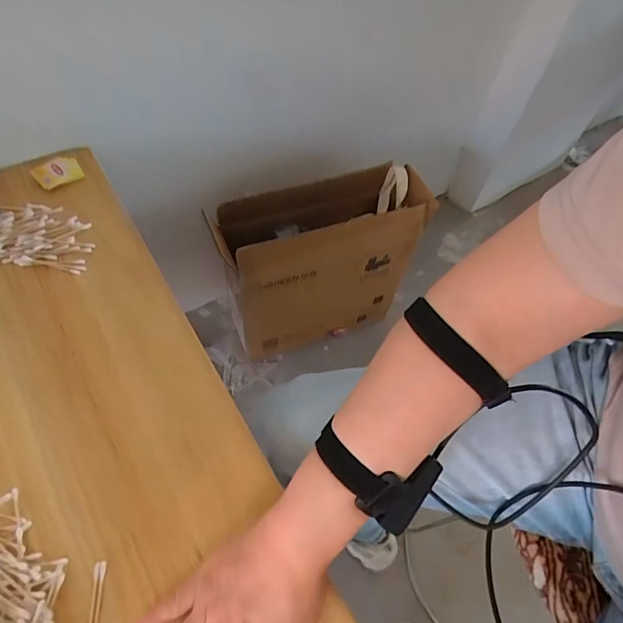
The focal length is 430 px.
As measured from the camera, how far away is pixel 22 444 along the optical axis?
40.2cm

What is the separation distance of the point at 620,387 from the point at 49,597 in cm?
51.0

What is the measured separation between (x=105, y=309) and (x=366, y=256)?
19.57 inches

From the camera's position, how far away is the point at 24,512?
1.201 ft

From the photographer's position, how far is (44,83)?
2.076 ft

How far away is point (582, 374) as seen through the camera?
423 mm

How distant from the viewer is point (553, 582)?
1.449 ft

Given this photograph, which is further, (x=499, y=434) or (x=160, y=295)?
(x=160, y=295)

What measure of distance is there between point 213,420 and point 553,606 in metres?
0.40

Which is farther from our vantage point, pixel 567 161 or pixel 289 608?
pixel 567 161

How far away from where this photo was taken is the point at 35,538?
0.36 metres

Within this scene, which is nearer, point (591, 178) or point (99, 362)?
point (591, 178)

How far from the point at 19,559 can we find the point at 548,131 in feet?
4.95

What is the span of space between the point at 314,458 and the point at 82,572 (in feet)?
0.71

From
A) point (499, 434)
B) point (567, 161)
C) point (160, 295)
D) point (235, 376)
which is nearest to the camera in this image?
point (499, 434)

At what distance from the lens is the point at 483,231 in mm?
1286

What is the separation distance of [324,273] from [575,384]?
18.84 inches

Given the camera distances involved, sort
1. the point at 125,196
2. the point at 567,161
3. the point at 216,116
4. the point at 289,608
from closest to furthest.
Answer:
the point at 289,608, the point at 216,116, the point at 125,196, the point at 567,161

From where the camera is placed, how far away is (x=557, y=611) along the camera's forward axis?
0.43 metres

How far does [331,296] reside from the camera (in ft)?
2.90

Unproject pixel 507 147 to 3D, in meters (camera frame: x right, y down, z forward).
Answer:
(0.551, -0.461, 1.197)

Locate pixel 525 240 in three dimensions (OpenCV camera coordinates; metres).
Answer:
(0.135, -0.045, 0.269)

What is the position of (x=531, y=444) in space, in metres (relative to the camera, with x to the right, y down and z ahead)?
(0.212, 0.128, 0.412)
